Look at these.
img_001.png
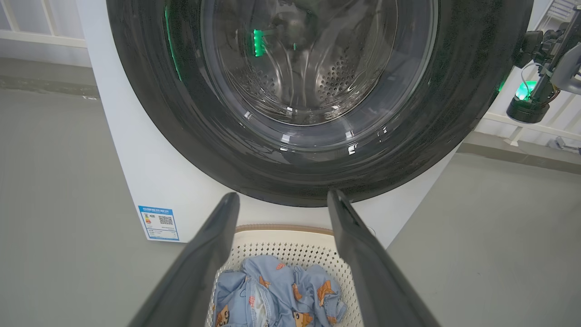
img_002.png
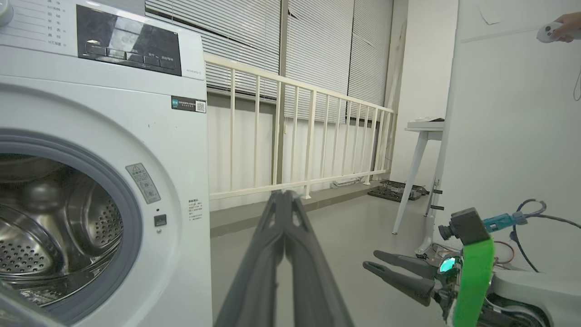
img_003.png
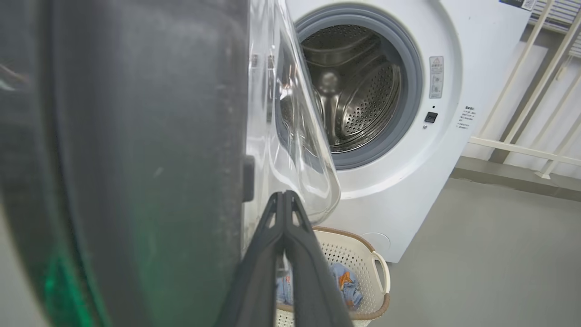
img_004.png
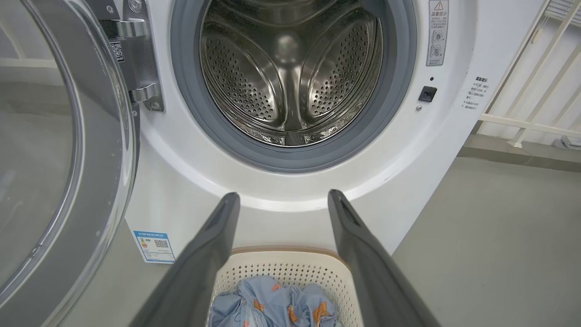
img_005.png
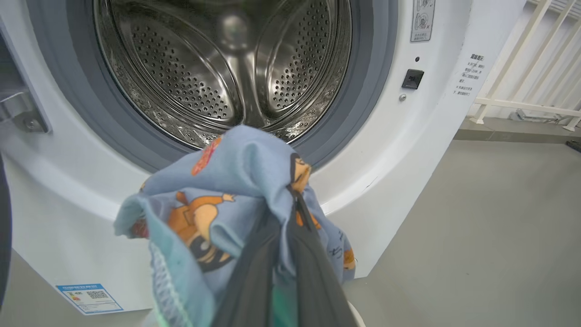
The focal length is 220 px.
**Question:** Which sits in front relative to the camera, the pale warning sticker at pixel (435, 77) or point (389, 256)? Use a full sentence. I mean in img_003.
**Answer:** Between the pale warning sticker at pixel (435, 77) and point (389, 256), the one closer to the camera is the pale warning sticker at pixel (435, 77).

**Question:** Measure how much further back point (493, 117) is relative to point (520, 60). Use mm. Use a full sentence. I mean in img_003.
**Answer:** Relative to the camera, point (493, 117) is deeper than point (520, 60) by 236 millimetres.

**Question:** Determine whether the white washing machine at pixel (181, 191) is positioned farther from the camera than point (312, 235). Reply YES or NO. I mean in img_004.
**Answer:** NO.

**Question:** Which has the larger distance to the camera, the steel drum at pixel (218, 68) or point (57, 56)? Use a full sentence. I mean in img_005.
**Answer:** Given the steel drum at pixel (218, 68) and point (57, 56), the farther one from the lens is the steel drum at pixel (218, 68).

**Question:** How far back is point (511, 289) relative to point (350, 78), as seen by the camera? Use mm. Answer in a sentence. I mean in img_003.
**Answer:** The distance from the camera to point (511, 289) minus the distance to point (350, 78) comes out to 168 millimetres.

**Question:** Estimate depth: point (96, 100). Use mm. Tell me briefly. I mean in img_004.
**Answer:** The camera is separated from point (96, 100) by 192 millimetres.

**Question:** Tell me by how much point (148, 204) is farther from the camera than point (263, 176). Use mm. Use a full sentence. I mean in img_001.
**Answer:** Seen from the camera, point (148, 204) lies further off than point (263, 176) by about 60 millimetres.

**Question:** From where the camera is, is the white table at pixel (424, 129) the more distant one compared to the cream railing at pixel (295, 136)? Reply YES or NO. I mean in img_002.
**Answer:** NO.

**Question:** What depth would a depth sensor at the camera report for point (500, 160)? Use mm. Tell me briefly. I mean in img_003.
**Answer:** The distance between the lens and point (500, 160) is 1419 millimetres.

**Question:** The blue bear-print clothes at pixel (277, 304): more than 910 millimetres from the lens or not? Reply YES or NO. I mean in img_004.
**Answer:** NO.

